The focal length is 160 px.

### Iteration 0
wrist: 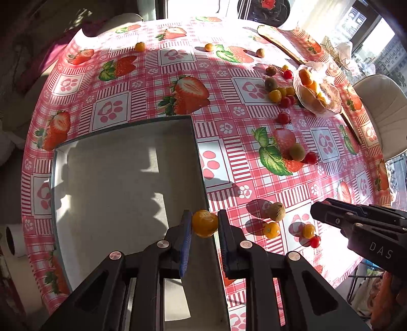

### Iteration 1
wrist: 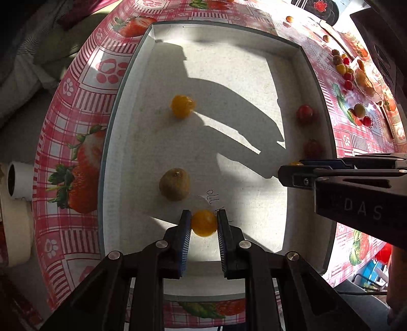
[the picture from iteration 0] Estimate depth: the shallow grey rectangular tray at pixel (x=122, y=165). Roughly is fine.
Estimated at 8 in.

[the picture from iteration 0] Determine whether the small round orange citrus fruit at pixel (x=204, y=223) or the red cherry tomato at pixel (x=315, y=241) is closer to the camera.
It looks like the small round orange citrus fruit is nearer.

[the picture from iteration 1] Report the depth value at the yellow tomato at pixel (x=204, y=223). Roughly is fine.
That's 5 in.

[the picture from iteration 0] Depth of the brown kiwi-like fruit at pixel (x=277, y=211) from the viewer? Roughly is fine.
Depth: 7 in.

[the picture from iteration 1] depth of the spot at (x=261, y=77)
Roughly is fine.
Somewhere near 6 in.

